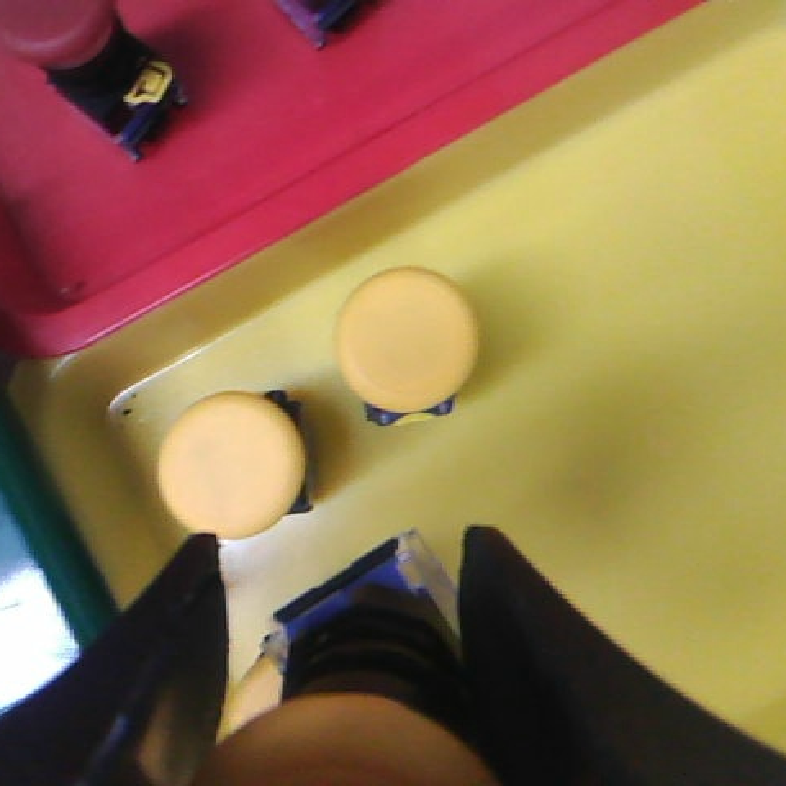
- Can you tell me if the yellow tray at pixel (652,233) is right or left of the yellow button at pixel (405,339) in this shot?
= right
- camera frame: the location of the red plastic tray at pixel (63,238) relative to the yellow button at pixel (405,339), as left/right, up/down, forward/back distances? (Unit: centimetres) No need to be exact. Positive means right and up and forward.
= [-12, 4, 8]
